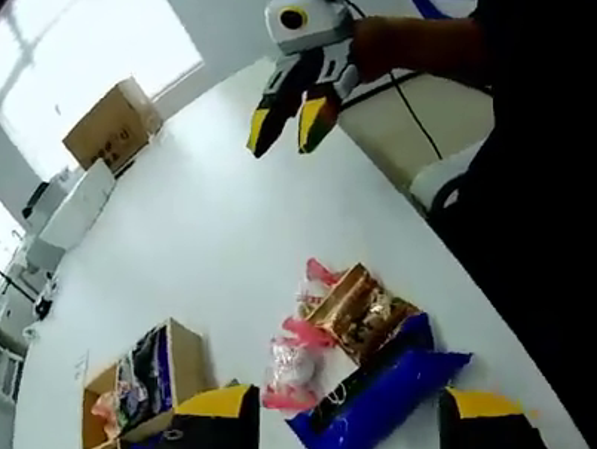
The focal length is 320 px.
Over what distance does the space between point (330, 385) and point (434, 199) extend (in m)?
0.315

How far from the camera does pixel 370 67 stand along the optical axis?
0.276m

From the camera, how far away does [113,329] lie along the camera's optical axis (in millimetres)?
429

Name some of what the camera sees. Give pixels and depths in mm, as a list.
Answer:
- cardboard box [112, 122]: 1394 mm
- gold-brown packet [360, 305]: 232 mm
- pink packet [294, 367]: 212 mm
- blue packet [374, 408]: 150 mm

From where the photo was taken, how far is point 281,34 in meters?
0.255

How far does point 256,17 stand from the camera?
1833 mm

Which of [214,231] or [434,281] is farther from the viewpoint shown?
[214,231]

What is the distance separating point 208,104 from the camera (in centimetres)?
125.7

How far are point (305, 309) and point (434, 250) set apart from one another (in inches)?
4.75

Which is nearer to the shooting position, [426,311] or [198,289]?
[426,311]

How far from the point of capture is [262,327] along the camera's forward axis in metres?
0.284

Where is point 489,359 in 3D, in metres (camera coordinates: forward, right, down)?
(0.164, 0.125, 0.089)

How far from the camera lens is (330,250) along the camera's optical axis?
1.009 feet

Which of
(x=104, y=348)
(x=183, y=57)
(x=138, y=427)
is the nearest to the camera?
(x=138, y=427)

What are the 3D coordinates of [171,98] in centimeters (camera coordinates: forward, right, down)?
(205.1, -96.5, -92.8)

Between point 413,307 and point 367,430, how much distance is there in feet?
0.334

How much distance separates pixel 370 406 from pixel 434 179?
36.4cm

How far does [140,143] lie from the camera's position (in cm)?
149.9
